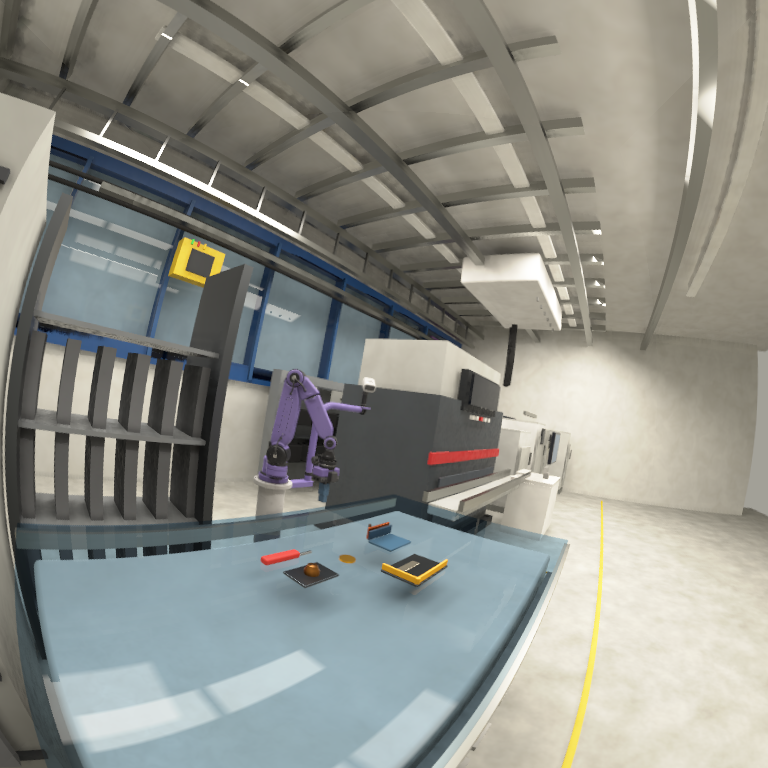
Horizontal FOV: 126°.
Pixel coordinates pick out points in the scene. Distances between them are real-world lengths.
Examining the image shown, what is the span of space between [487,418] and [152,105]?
17.010 feet

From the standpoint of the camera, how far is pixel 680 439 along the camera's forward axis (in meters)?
5.922

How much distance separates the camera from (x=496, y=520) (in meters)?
4.549

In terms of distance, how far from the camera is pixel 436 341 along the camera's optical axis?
3.138m

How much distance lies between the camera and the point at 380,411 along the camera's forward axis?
322.9 centimetres

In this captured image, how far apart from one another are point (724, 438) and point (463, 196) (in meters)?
7.918

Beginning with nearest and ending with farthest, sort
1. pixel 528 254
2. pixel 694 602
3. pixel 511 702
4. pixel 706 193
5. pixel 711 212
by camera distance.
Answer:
pixel 511 702
pixel 694 602
pixel 706 193
pixel 711 212
pixel 528 254

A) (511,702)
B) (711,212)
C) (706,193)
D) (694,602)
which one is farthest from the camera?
(711,212)

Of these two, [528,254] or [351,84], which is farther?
[528,254]

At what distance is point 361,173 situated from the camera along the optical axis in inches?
131.42

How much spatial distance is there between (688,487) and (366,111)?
9241 mm

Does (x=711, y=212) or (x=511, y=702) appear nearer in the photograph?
(x=511, y=702)

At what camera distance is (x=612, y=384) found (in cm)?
712.8

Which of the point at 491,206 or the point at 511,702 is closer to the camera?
the point at 511,702

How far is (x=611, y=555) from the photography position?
3.172 m

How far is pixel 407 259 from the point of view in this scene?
601.4 cm

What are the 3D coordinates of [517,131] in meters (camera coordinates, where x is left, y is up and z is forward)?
(-1.157, 2.188, 2.306)

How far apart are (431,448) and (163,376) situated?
2137 millimetres

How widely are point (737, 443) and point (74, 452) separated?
1169.7 centimetres

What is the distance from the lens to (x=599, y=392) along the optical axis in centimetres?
729.9

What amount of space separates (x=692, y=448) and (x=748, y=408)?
1846 mm

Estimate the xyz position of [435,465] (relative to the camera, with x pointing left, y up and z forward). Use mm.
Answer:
(-447, -708, 2945)

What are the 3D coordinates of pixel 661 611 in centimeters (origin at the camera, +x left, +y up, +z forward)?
(-228.9, -187.7, 177.3)
